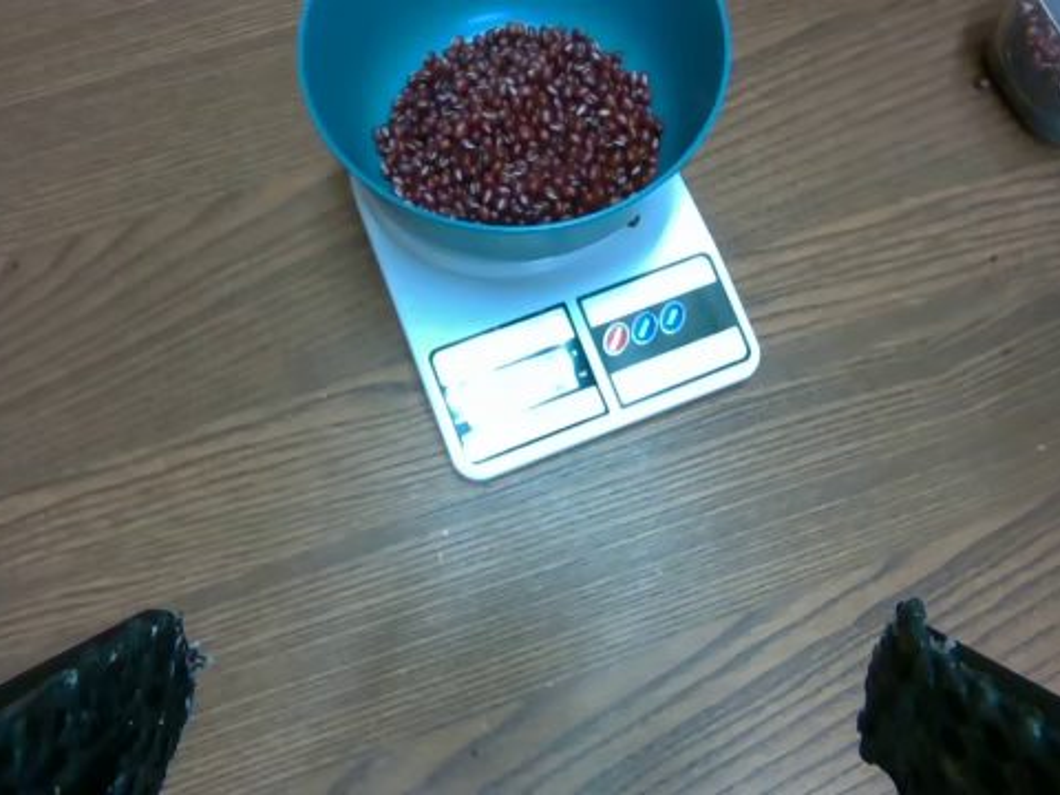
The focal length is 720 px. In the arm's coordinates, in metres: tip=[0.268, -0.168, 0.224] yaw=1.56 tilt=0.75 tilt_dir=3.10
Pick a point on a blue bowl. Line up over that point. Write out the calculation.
Blue bowl: pixel (369, 40)
Going straight down, the gripper lands at: (521, 625)
Offset right in the image ≈ -0.072 m
Offset up in the image ≈ 0.244 m
Image right, in the arm's axes = (cos(yaw), sin(yaw)) = (cos(1.56), sin(1.56)) = (0.011, 1.000)
Image up, in the arm's axes = (-sin(yaw), cos(yaw)) = (-1.000, 0.011)
Move = offset right · image right + offset up · image up = -0.072 · (0.011, 1.000) + 0.244 · (-1.000, 0.011) = (-0.245, -0.069) m
Target = tip + move = (0.268, -0.168) + (-0.245, -0.069) = (0.023, -0.237) m
Length of the move = √((-0.245)² + (-0.069)²) = 0.255 m
Already lined up (within 0.02 m)? 0.255 ≥ 0.02, so no
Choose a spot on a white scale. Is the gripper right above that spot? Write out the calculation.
White scale: pixel (566, 345)
Going straight down, the gripper lands at: (521, 625)
Offset right in the image ≈ 0.018 m
Offset up in the image ≈ 0.124 m
Image right, in the arm's axes = (cos(yaw), sin(yaw)) = (cos(1.56), sin(1.56)) = (0.011, 1.000)
Image up, in the arm's axes = (-sin(yaw), cos(yaw)) = (-1.000, 0.011)
Move = offset right · image right + offset up · image up = 0.018 · (0.011, 1.000) + 0.124 · (-1.000, 0.011) = (-0.124, 0.019) m
Target = tip + move = (0.268, -0.168) + (-0.124, 0.019) = (0.144, -0.149) m
Length of the move = √((-0.124)² + 0.019²) = 0.125 m
Lined up (within 0.02 m)? 0.125 ≥ 0.02, so no
